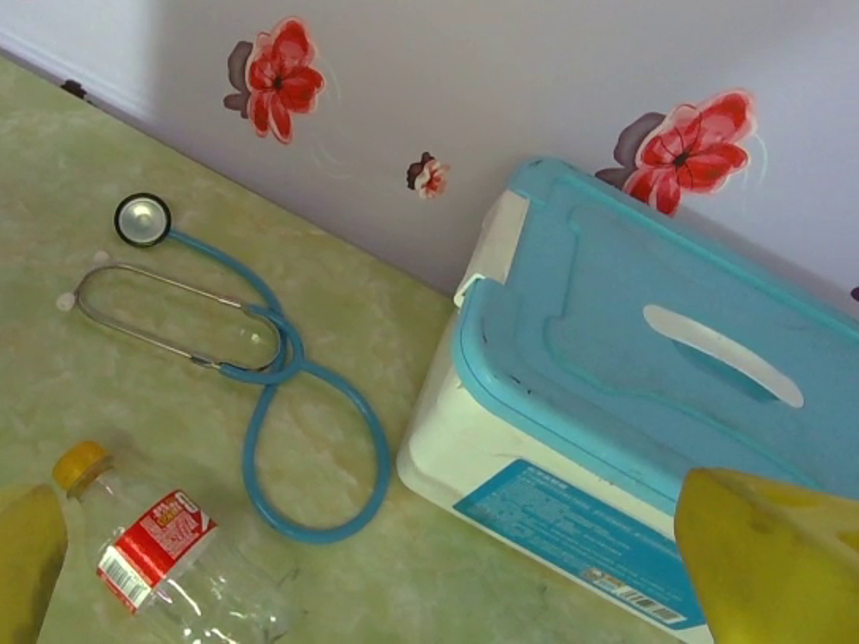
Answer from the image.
### Plotting raw top-origin pixel (x, y) centers on a standard y-up chart, which point sits nearer the chart's bottom, the red-label bottle at pixel (171, 557) or the stethoscope at pixel (291, 345)?
the stethoscope

### With equal real widths, which would appear narrower in the image: the stethoscope at pixel (291, 345) or the red-label bottle at pixel (171, 557)?
the stethoscope

### Once the photo is flipped left to right, which side of the frame holds the stethoscope at pixel (291, 345), left or right?
right

### Which way, left or right, should the robot turn its wrist to bring the stethoscope at pixel (291, 345) to the middle of the picture?
left

### If the rule is 'grab the red-label bottle at pixel (171, 557) unless it is farther from the camera than the stethoscope at pixel (291, 345)', should the red-label bottle at pixel (171, 557) be grabbed?
yes

### If someone accidentally deleted half the image and the red-label bottle at pixel (171, 557) survived, which half went, left or right?
right

